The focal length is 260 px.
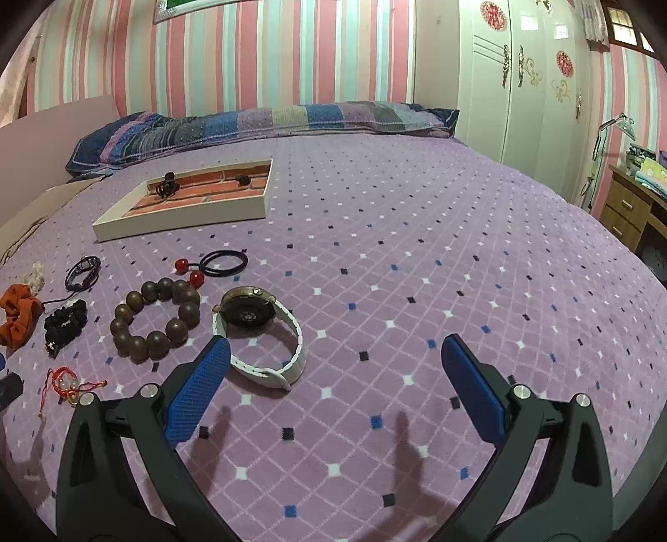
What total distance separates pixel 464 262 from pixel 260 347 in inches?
9.04

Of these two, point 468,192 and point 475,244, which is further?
point 468,192

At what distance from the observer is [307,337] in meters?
0.19

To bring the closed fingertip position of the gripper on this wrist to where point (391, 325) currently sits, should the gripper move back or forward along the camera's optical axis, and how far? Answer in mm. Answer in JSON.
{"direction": "forward", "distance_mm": 66}

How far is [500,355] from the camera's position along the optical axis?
160 millimetres

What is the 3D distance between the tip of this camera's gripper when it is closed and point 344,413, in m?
0.05

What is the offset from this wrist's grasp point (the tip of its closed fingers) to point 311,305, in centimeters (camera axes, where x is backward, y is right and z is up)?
(-8.5, -1.9, 0.3)

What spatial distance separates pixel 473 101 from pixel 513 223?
1.20 m

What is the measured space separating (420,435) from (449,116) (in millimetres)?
1483

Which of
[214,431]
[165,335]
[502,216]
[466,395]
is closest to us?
[466,395]

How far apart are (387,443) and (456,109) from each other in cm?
150.4

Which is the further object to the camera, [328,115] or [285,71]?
[285,71]

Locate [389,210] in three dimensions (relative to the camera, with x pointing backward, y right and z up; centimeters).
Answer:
(-38.4, 8.6, 8.4)

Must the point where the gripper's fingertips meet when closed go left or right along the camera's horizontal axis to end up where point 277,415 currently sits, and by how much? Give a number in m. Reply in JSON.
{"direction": "left", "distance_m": 0.035}

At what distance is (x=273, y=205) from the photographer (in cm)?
40.0

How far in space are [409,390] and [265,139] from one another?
110.8cm

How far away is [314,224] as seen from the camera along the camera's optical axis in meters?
0.34

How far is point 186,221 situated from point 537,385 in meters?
0.45

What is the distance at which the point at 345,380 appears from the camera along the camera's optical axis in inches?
6.17

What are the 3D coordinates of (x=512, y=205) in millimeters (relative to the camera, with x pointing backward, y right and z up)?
(-431, 375, 125)

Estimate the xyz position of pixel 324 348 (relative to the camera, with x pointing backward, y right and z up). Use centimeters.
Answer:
(-17.8, -0.6, -5.9)

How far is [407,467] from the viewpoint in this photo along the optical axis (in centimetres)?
10.8

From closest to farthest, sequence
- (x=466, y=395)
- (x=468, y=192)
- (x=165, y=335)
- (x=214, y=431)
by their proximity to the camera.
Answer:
1. (x=466, y=395)
2. (x=214, y=431)
3. (x=165, y=335)
4. (x=468, y=192)

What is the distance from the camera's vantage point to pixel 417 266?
0.26 meters

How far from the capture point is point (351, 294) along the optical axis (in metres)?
0.23

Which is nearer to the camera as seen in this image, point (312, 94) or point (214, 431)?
point (214, 431)

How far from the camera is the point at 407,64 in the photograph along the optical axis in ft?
4.57
